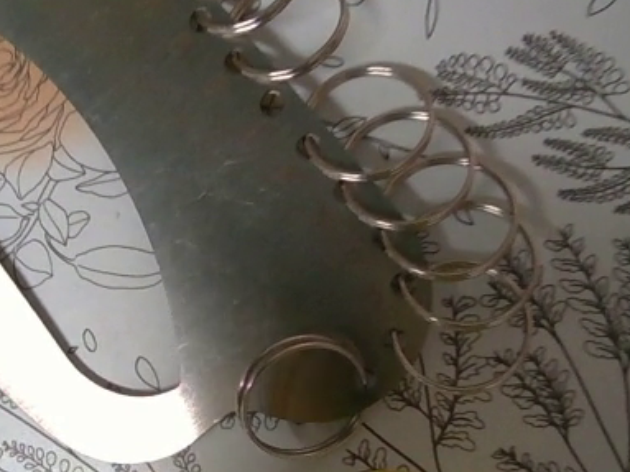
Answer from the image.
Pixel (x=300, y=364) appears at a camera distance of 114 millimeters.
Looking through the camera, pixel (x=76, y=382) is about 119 millimeters away.
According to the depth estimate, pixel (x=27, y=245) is 122 millimeters from the camera.
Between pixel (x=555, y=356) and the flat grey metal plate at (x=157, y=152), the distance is 80 millimeters.
